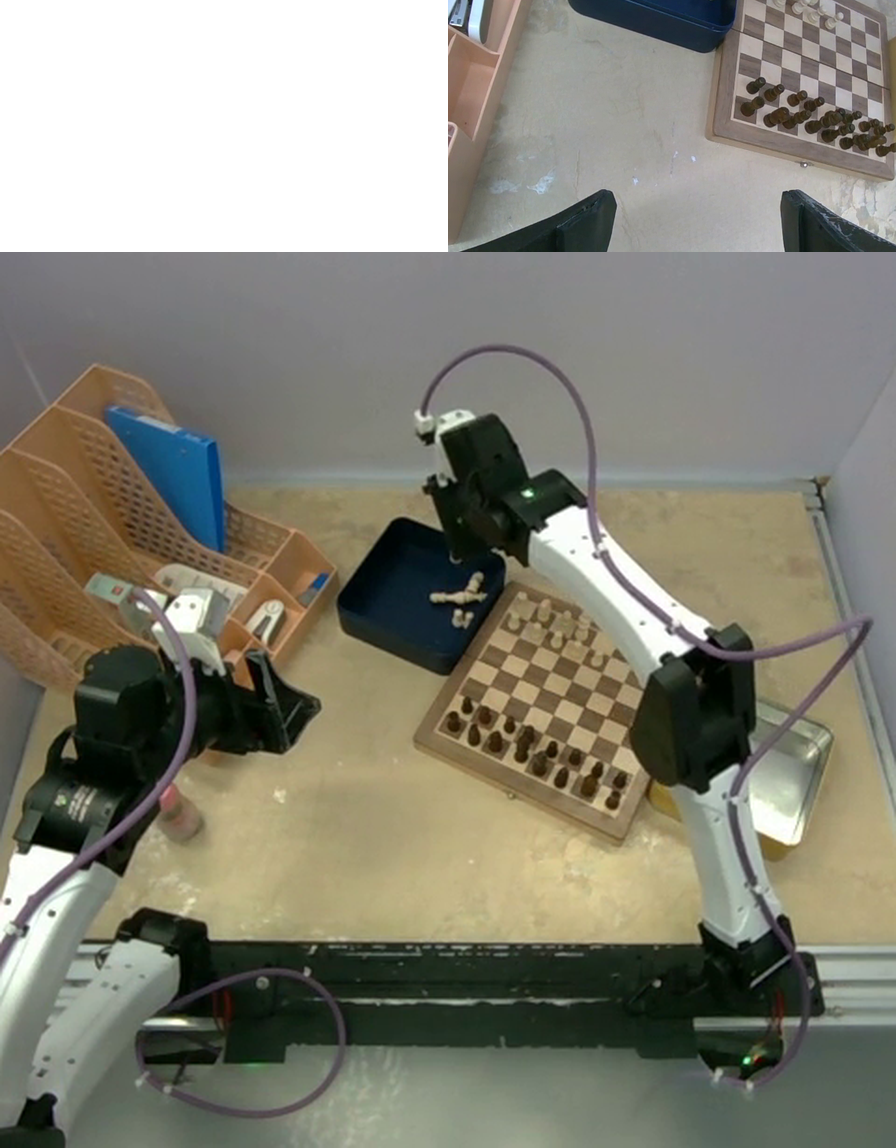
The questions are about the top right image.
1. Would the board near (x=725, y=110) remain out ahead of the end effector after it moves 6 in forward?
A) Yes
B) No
A
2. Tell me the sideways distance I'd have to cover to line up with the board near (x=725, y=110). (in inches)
Right by 0.6 in
